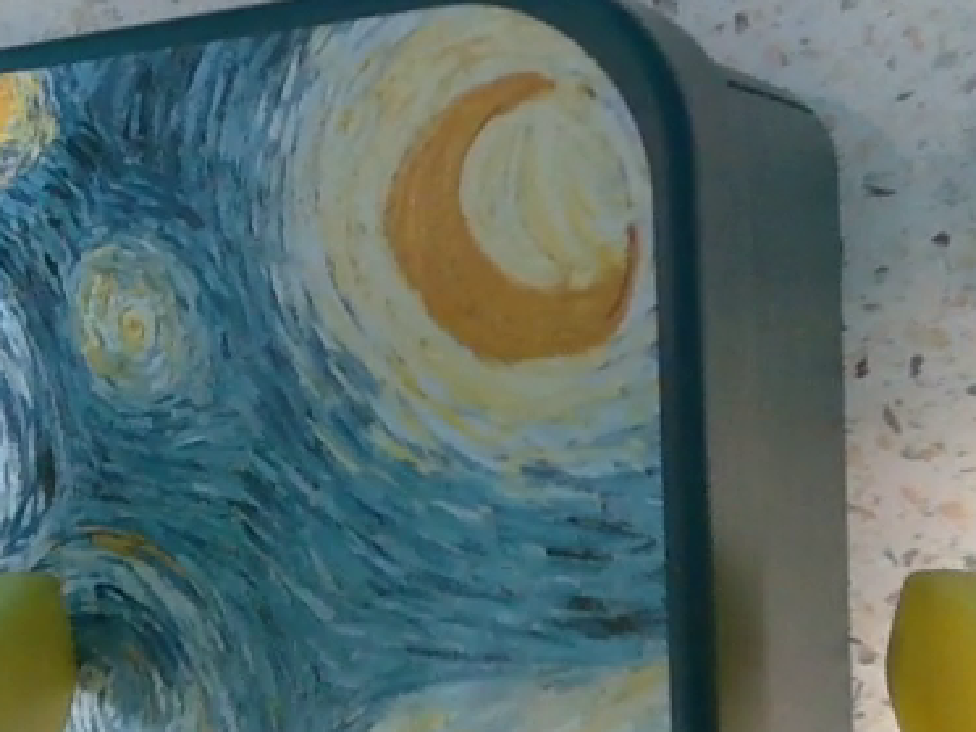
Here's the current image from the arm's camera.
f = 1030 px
How do I reposition the tool tip sideways and up or down so it's aimed at the swirly starry-night painting?
left by 1 inch, then up by 1 inch
